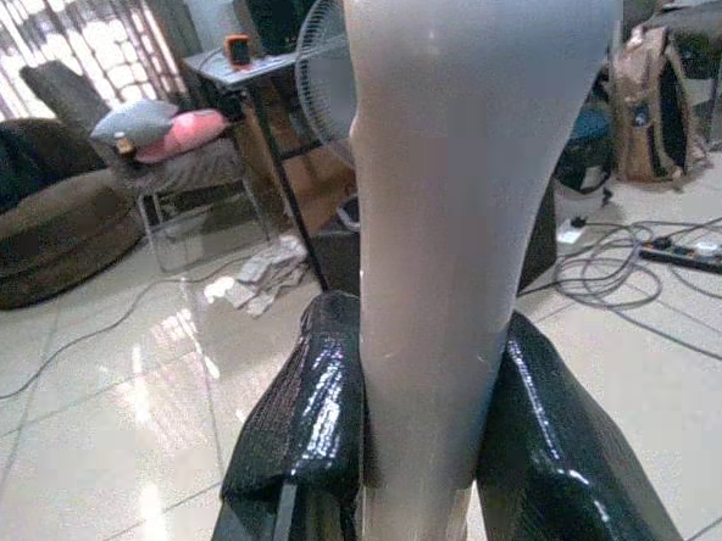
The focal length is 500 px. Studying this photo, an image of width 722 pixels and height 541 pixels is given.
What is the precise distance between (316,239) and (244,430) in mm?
1136

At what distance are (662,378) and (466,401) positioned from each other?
105.2cm

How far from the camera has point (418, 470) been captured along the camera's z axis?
0.243 feet

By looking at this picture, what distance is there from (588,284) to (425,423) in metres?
1.252

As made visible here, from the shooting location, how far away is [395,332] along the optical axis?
62 mm

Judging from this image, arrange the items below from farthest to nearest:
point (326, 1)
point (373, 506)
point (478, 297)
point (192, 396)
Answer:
1. point (192, 396)
2. point (326, 1)
3. point (373, 506)
4. point (478, 297)

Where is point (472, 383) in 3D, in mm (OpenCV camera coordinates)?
(15, 15, 66)

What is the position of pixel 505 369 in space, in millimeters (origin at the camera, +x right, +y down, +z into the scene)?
(21, 15, 72)

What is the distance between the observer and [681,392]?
35.36 inches

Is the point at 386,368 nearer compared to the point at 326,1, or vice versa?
the point at 386,368

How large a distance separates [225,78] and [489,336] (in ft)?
4.273

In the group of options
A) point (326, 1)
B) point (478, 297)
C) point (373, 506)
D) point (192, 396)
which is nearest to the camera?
point (478, 297)

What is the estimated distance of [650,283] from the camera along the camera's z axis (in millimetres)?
1140

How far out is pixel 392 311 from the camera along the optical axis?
6.0 cm

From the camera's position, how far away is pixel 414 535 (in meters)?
0.085

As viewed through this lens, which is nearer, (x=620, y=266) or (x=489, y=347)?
(x=489, y=347)

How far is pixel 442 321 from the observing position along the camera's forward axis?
59mm

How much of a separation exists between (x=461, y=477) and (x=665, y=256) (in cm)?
131.6

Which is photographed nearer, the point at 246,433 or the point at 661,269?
the point at 246,433

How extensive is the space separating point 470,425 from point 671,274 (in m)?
1.290

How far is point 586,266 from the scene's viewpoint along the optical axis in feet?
4.099

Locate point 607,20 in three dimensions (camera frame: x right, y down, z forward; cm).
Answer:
(3.2, -3.3, 6.3)

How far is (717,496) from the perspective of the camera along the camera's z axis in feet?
2.477
